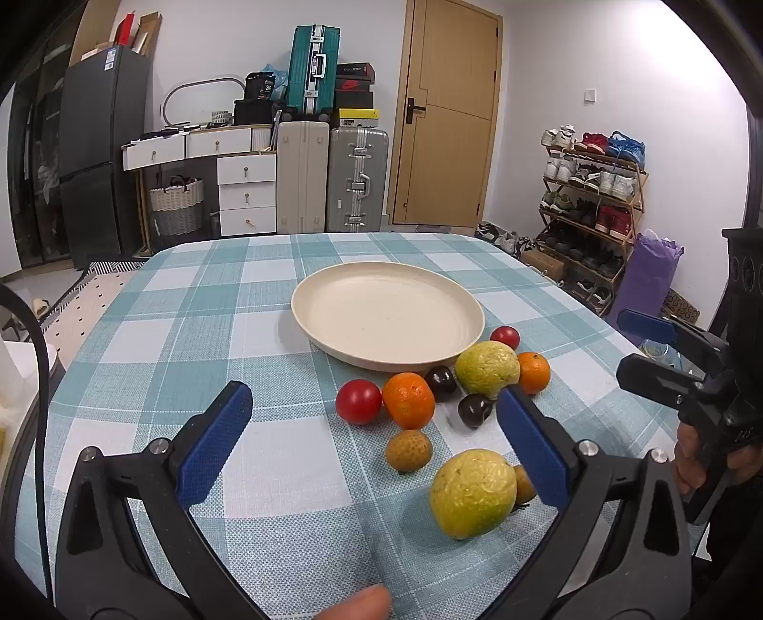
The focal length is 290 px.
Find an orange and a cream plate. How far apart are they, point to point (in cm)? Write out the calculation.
Orange: at (409, 399), depth ≈ 17.3 cm
Cream plate: at (390, 317), depth ≈ 31.3 cm
Offset in the image plane ≈ 4.2 cm
Depth offset = 31.3 − 17.3 = 14.0 cm
Straight-line distance = √(offset in the image plane² + depth offset²) = √(4.2² + 14.0²) = 14.6 cm
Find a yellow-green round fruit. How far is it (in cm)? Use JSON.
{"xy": [472, 493], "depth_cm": 11.0}
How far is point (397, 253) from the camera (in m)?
0.495
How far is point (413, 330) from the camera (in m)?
0.296
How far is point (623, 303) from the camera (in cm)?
110.2
